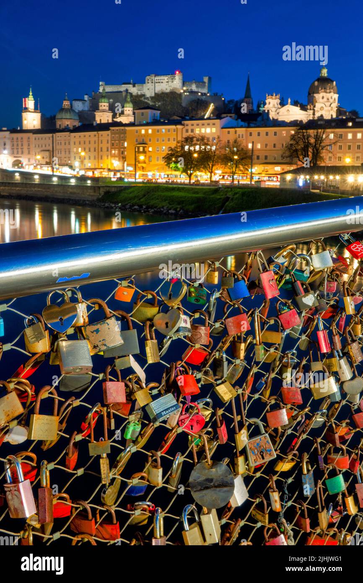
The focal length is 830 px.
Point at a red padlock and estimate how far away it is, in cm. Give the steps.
Location: (113, 388)
Edge pixels: (110, 364), (115, 402)
Apparent size = sqrt((115 - 110)**2 + (402 - 364)**2) = 38 px
Physical size ~ 5.5 cm
Distance from the camera = focal length * physical size / apparent size = 830 * 5.5 / 38 = 120.1 cm
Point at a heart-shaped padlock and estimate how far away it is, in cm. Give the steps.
Location: (60, 313)
Edge pixels: (56, 290), (62, 331)
Apparent size = sqrt((62 - 56)**2 + (331 - 290)**2) = 41 px
Physical size ~ 6.0 cm
Distance from the camera = focal length * physical size / apparent size = 830 * 6.0 / 41 = 121.5 cm
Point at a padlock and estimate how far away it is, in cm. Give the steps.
Location: (45, 496)
Edge pixels: (44, 459), (45, 523)
Apparent size = sqrt((45 - 44)**2 + (523 - 459)**2) = 64 px
Physical size ~ 9.2 cm
Distance from the camera = focal length * physical size / apparent size = 830 * 9.2 / 64 = 119.3 cm
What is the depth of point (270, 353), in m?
1.23
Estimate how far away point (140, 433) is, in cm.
120.1
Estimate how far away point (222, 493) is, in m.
1.20
